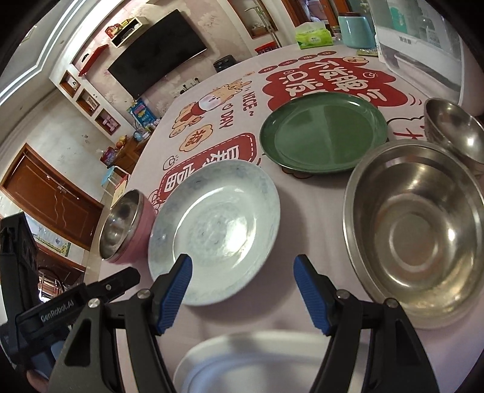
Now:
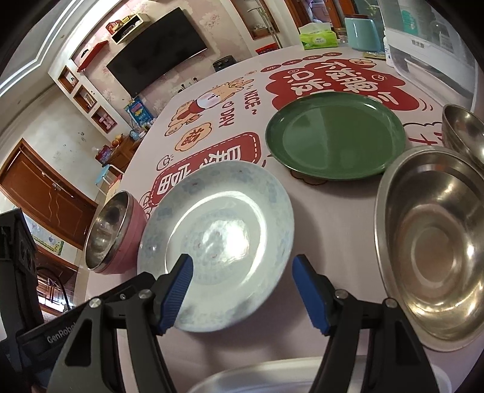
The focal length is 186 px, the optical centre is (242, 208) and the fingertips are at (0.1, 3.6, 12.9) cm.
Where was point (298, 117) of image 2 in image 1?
[290, 117]
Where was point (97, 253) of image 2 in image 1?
[110, 246]
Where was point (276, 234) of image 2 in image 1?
[267, 221]
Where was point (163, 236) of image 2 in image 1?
[171, 228]
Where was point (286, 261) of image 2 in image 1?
[273, 243]
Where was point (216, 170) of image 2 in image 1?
[217, 169]
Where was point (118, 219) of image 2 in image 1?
[128, 215]
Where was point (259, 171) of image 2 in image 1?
[253, 168]
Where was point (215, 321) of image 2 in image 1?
[215, 294]
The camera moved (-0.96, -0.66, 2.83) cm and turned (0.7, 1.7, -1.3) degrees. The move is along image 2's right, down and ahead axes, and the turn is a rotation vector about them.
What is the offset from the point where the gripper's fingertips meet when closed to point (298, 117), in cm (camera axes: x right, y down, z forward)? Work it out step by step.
In image 1: (290, 117)
Lens distortion: too large to triangulate
Depth: about 22.9 cm
Right of the camera: about 7.8 cm
Down from the camera: about -12.9 cm
From the fingertips = (right, down, depth) - fingertips = (7.8, -12.9, 22.9) - (0.1, 3.6, 12.9) = (7.7, -16.5, 10.0) cm
Would the fingertips close on that exact spot? no
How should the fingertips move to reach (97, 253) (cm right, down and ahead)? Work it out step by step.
In image 1: (110, 246)
Lens distortion: too large to triangulate
Depth: about 20.3 cm
Right of the camera: about -21.3 cm
Down from the camera: about 6.6 cm
From the fingertips = (right, down, depth) - fingertips = (-21.3, 6.6, 20.3) - (0.1, 3.6, 12.9) = (-21.4, 3.0, 7.4) cm
Would the fingertips close on that exact spot? no
